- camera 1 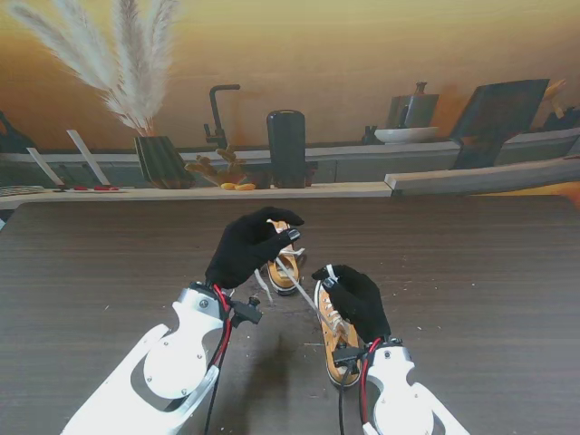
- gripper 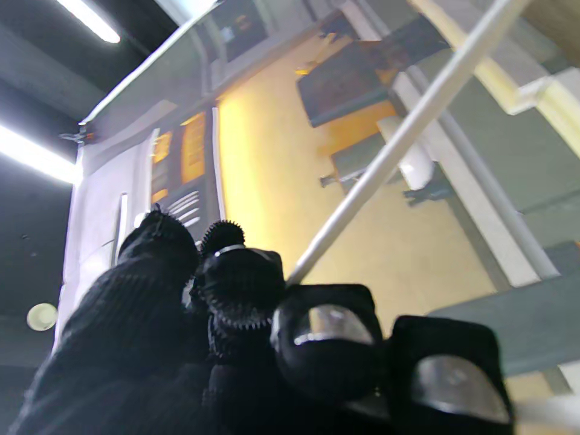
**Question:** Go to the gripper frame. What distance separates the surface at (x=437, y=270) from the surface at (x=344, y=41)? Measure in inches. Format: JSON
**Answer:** {"estimate_in": 18.9}

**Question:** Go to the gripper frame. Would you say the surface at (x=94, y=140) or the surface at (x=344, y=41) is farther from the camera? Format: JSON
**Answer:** {"estimate": "surface at (x=94, y=140)"}

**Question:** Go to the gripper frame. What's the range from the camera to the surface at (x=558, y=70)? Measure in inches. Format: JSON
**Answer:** {"estimate_in": 17.4}

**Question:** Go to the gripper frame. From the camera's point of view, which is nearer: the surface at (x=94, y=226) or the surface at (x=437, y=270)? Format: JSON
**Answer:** {"estimate": "surface at (x=437, y=270)"}

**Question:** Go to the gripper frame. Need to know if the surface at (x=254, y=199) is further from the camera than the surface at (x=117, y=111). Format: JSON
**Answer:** {"estimate": false}

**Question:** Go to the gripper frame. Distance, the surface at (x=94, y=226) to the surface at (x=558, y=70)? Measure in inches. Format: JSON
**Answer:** {"estimate_in": 37.7}

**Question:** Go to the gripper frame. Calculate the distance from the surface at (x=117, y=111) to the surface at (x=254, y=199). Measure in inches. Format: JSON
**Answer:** {"estimate_in": 27.1}

